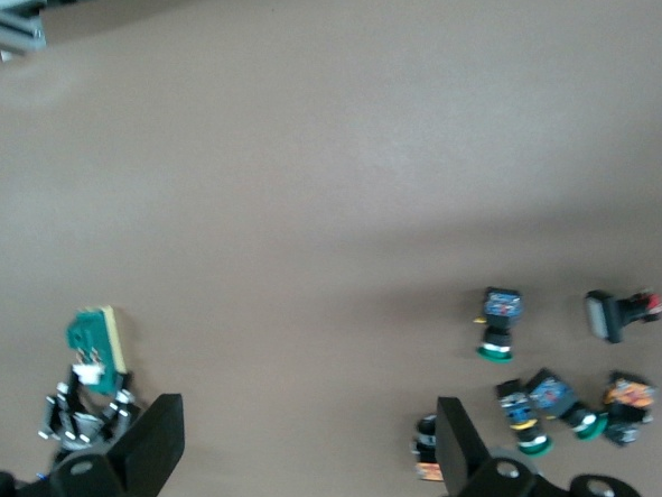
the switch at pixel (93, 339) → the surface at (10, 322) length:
19.4 centimetres
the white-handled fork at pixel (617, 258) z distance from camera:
no white-handled fork in view
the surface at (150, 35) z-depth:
54.2 centimetres
